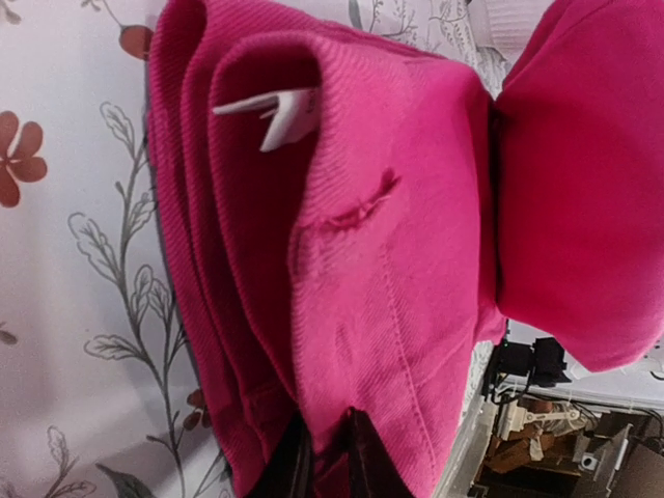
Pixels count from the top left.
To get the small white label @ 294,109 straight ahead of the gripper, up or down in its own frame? Up.
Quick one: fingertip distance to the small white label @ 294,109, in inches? 3.3 inches.
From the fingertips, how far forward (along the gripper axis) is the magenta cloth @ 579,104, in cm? 9.3 centimeters.
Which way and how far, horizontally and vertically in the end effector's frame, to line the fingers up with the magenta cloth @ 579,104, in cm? Right: 12.5 centimeters, up: 9.2 centimeters.
